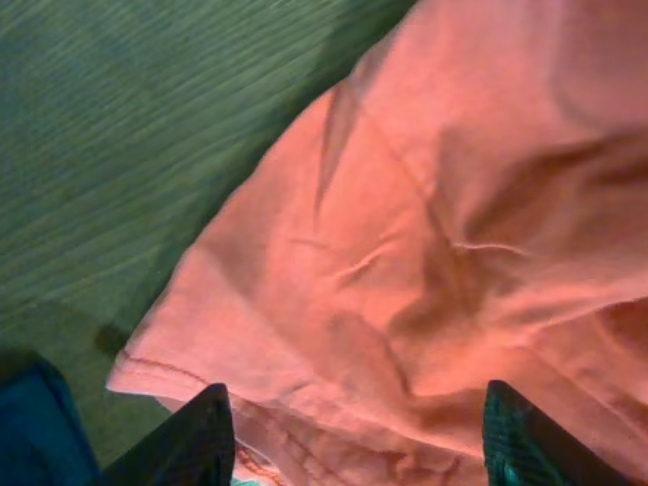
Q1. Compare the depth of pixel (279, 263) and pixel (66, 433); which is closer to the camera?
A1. I'd say pixel (279, 263).

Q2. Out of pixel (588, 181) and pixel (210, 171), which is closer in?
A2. Pixel (588, 181) is nearer.

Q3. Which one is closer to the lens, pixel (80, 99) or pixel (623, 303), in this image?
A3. That would be pixel (623, 303).

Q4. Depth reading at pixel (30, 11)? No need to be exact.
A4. Pixel (30, 11) sits about 8 in away.

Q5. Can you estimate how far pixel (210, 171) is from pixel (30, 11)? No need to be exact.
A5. My estimate is 4 in.

